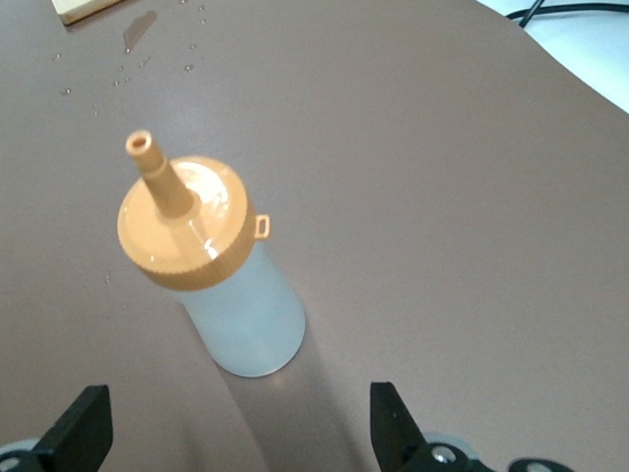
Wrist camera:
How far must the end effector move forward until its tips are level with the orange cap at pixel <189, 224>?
0.3 in.
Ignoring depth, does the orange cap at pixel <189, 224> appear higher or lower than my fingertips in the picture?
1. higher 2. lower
1. higher
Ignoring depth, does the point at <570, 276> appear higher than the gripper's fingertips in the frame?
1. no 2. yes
2. yes
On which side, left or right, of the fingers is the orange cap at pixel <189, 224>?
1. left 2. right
1. left
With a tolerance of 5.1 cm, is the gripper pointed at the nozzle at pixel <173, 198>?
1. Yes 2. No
2. No
